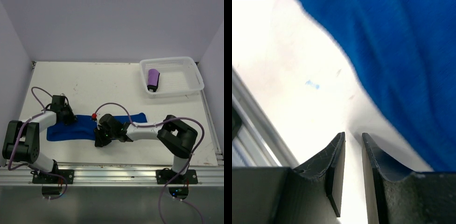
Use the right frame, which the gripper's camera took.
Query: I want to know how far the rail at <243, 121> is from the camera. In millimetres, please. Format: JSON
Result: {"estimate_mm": 245}
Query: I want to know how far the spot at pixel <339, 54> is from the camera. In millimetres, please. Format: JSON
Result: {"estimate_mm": 152}
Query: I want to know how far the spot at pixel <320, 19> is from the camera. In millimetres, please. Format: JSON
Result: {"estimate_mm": 148}
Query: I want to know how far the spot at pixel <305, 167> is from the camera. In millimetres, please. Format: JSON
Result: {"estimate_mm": 78}
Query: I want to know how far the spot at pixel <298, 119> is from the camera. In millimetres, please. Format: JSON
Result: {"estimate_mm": 195}
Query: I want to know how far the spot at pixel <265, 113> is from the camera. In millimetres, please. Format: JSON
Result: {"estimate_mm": 222}
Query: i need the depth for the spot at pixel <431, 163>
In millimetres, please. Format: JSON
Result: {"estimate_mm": 130}
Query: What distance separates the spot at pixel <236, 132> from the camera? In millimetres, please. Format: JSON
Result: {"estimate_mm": 257}
